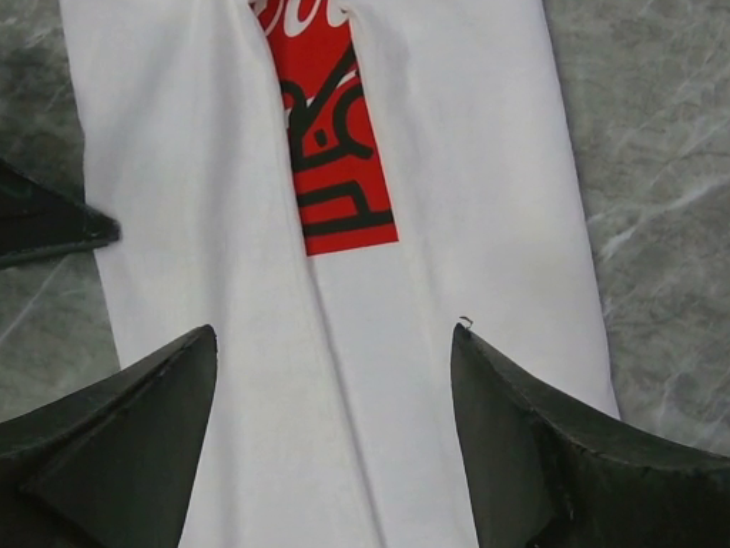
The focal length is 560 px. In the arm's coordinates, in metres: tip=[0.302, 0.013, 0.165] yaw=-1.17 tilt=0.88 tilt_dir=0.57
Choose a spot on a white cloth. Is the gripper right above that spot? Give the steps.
White cloth: at (331, 500)
Spot straight below the gripper: (401, 302)
Error right in the image: about -0.039 m
Error up in the image: about -0.112 m
Image right, in the arm's axes = (cos(yaw), sin(yaw)) = (cos(-1.17), sin(-1.17)) = (0.390, -0.921)
Image up, in the arm's axes = (-sin(yaw), cos(yaw)) = (0.921, 0.390)
Move = error right * image right + error up * image up = -0.039 * (0.390, -0.921) + (-0.112) * (0.921, 0.390) = (-0.118, -0.008) m
Target = tip + move = (0.302, 0.013) + (-0.118, -0.008) = (0.184, 0.005) m
Distance to move = sqrt((-0.118)^2 + (-0.008)^2) = 0.118 m
Lined up (within 0.02 m)? 0.118 >= 0.02, so no
